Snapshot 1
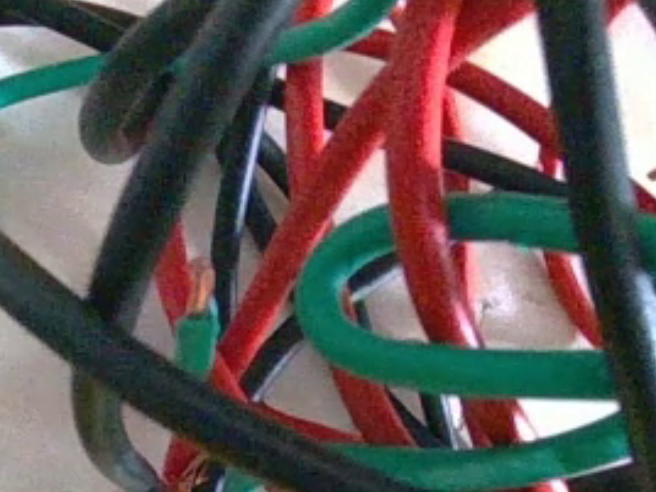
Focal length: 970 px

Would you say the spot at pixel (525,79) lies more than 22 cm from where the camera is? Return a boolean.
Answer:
False
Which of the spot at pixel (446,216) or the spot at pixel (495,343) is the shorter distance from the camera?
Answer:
The spot at pixel (446,216)
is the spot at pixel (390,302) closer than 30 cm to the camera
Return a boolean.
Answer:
True
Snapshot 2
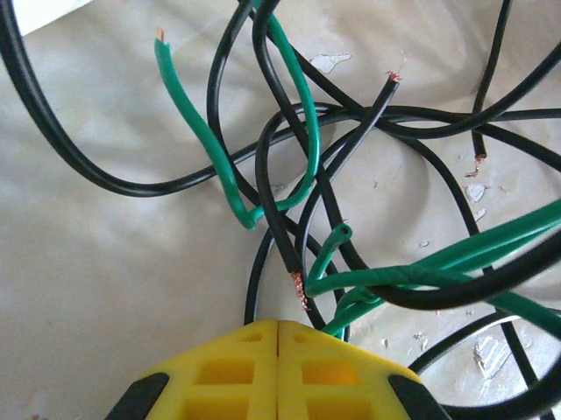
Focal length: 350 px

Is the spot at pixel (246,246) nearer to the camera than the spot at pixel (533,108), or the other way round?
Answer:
The spot at pixel (246,246)
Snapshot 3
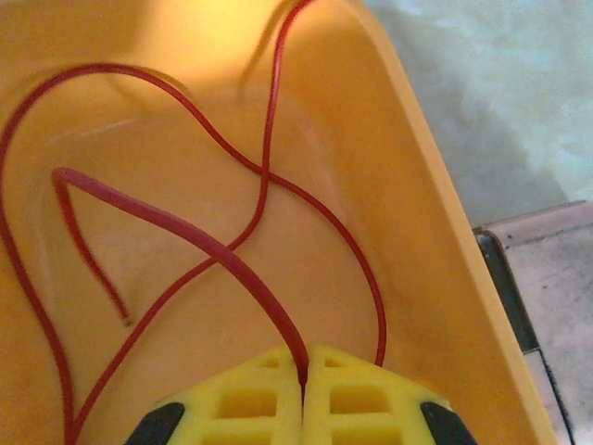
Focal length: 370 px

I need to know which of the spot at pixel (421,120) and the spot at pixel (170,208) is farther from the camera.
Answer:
The spot at pixel (170,208)
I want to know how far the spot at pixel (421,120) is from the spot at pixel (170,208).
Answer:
10.8 cm
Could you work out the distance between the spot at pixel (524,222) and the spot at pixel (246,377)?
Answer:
10.4 cm
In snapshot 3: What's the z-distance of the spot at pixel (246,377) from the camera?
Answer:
7.3 cm
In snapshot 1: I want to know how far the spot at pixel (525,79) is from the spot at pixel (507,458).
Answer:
8.3 cm
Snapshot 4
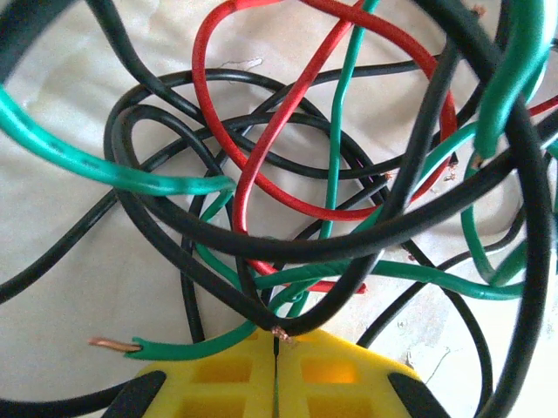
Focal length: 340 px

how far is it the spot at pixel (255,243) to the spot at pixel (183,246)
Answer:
4.8 cm
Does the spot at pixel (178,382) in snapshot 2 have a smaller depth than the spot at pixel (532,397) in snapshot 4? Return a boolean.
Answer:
True
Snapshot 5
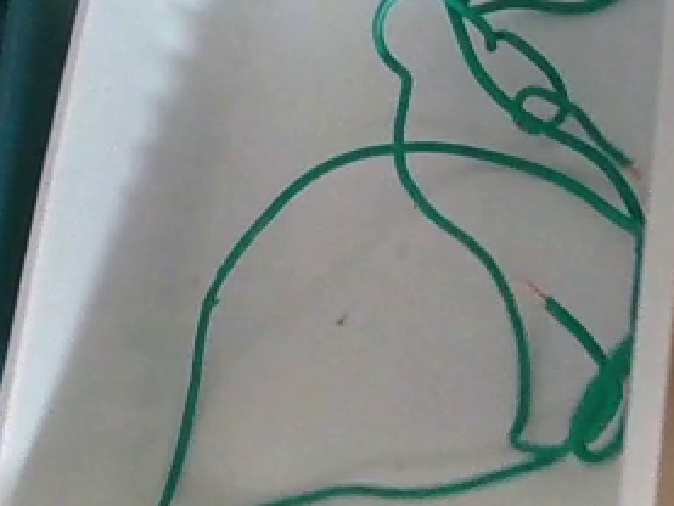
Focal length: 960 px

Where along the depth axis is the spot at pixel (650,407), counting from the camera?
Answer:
17.8 cm
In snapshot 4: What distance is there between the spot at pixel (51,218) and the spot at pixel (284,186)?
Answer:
6.3 cm
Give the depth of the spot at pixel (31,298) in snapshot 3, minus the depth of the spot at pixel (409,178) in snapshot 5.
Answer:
-13.6 cm
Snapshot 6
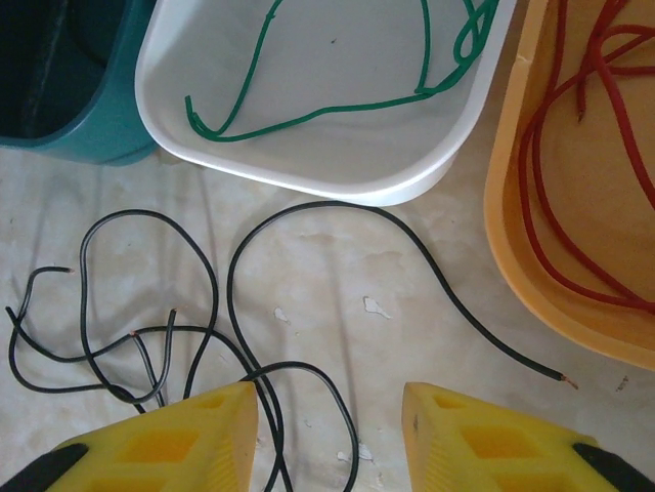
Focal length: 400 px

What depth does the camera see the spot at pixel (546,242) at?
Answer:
18.3 cm
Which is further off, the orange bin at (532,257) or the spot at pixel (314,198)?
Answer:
The spot at pixel (314,198)
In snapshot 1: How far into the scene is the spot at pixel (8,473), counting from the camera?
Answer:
9.7 cm
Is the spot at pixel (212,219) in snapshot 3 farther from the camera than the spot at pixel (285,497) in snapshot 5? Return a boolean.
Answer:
False
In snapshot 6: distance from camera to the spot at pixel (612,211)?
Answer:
17.8 cm
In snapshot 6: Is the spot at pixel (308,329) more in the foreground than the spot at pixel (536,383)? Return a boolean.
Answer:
False
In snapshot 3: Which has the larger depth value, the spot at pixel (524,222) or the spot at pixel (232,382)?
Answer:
The spot at pixel (524,222)
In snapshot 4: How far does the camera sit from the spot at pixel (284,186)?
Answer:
10.7 cm
